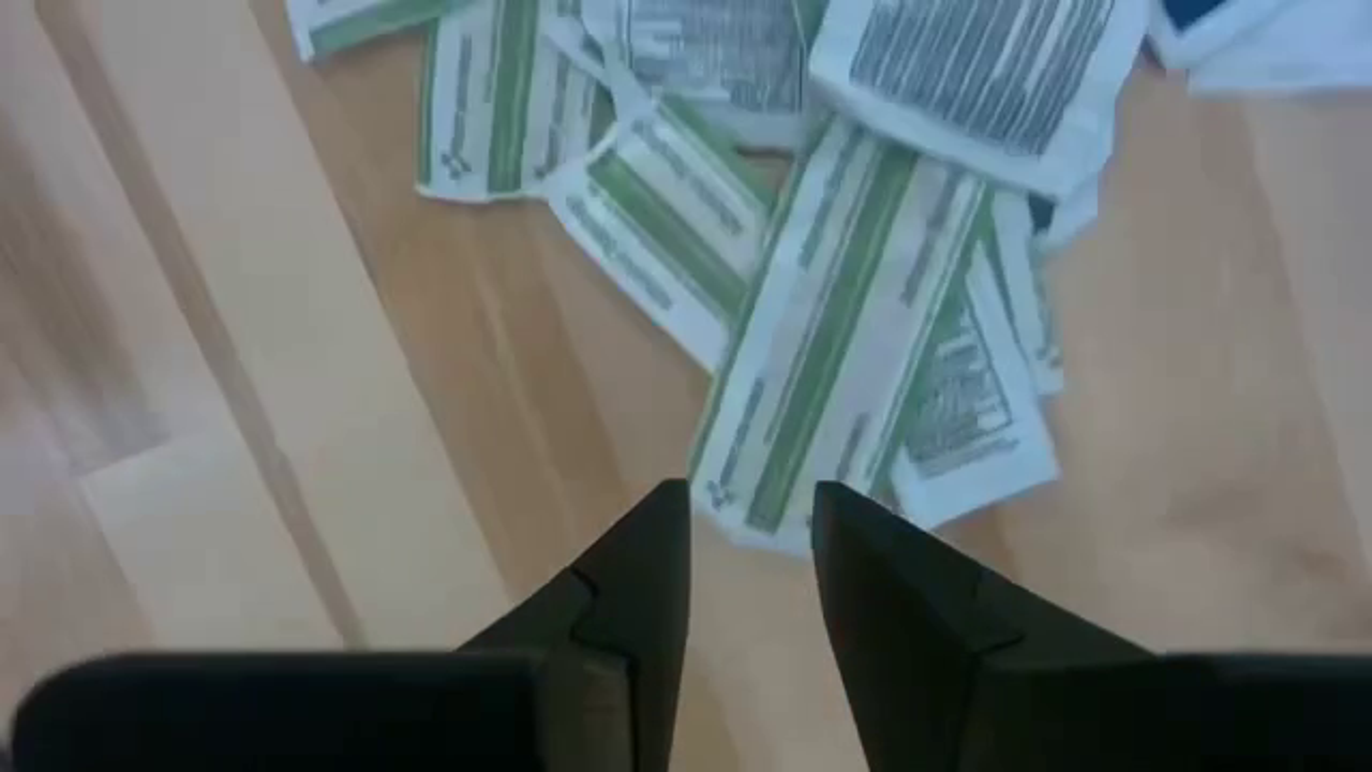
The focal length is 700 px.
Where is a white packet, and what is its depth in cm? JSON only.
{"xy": [982, 78], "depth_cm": 12.4}
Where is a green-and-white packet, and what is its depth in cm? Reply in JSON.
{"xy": [974, 459], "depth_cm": 14.3}
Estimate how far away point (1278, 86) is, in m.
0.128
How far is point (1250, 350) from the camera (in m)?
0.137
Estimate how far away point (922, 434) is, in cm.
14.3
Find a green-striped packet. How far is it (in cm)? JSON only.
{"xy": [798, 427], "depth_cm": 14.3}
